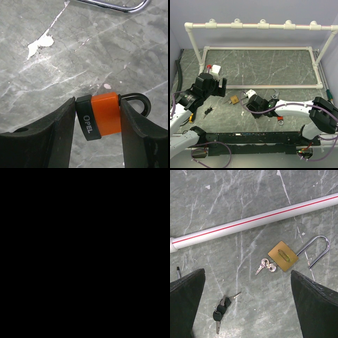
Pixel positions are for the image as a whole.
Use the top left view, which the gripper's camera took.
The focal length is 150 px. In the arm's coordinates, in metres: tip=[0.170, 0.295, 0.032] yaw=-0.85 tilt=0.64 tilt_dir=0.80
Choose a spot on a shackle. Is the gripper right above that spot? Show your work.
Shackle: at (114, 6)
Spot straight below the gripper: (98, 102)
Offset right in the picture ≈ 0.015 m
Offset up in the picture ≈ 0.090 m
Picture right, in the arm's axes = (cos(yaw), sin(yaw)) = (cos(-0.85), sin(-0.85)) = (0.660, -0.751)
Picture up, in the arm's axes = (-sin(yaw), cos(yaw)) = (0.751, 0.660)
Move = offset right × picture right + offset up × picture up = 0.015 × (0.660, -0.751) + 0.090 × (0.751, 0.660) = (0.077, 0.048) m
Target = tip + move = (0.170, 0.295) + (0.077, 0.048) = (0.247, 0.343) m
Length of the move = √(0.077² + 0.048²) = 0.091 m
Lined up (within 0.02 m)? 0.091 ≥ 0.02, so no
